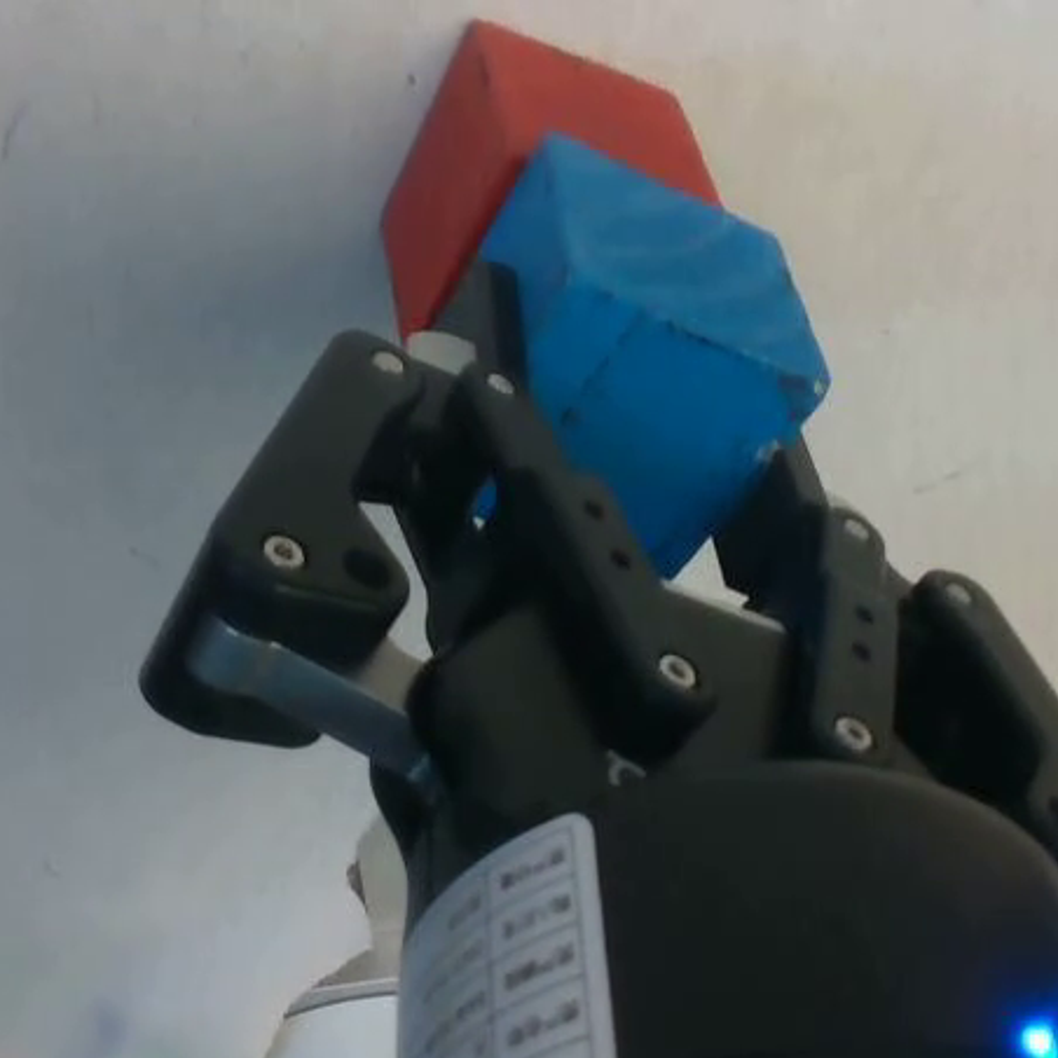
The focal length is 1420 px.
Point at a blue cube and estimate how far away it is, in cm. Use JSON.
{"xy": [649, 352], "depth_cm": 21.7}
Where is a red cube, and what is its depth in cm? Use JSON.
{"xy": [499, 153], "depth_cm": 25.5}
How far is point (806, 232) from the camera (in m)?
0.335
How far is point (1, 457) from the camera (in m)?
0.356
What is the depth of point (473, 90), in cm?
27.5
